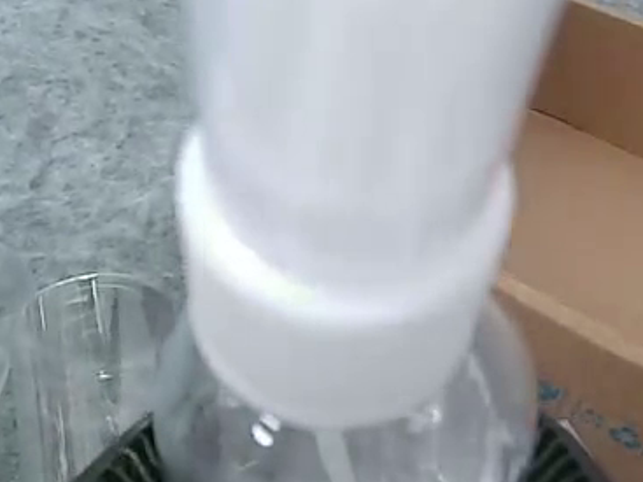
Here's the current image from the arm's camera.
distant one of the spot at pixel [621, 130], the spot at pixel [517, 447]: the spot at pixel [621, 130]
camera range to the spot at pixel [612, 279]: 26cm
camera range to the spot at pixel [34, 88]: 31cm
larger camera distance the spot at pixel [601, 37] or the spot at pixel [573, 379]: the spot at pixel [601, 37]
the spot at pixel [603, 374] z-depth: 20cm
